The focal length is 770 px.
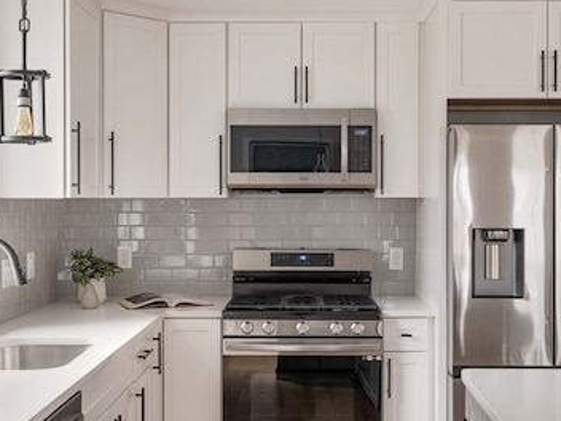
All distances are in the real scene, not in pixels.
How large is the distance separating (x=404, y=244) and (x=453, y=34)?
123cm

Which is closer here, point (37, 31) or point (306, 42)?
point (37, 31)

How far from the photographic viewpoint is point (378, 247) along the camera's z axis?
13.9ft

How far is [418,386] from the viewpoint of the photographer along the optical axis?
364cm

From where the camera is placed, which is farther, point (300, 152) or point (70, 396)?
point (300, 152)

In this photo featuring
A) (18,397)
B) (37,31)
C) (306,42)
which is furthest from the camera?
(306,42)

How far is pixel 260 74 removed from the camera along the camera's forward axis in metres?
3.92

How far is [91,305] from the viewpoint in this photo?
3785 mm

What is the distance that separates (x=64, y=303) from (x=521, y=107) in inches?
102

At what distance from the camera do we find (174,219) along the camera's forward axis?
4304 mm

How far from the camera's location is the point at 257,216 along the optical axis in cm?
428

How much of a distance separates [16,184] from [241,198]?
4.38 feet

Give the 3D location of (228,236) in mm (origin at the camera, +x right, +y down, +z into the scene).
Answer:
(-287, 147, 4287)

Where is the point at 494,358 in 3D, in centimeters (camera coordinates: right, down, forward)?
(97, 66, 344)

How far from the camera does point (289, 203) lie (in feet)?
14.0

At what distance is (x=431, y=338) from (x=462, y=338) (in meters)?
0.21

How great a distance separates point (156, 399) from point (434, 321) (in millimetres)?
1343

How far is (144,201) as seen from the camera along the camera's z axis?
169 inches

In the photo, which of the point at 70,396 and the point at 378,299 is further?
the point at 378,299

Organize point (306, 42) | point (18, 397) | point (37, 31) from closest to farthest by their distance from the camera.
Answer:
point (18, 397), point (37, 31), point (306, 42)

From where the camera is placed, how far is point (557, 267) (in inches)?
135

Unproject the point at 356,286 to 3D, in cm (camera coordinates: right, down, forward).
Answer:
(41, 41, 414)

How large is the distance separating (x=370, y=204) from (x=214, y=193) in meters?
0.89
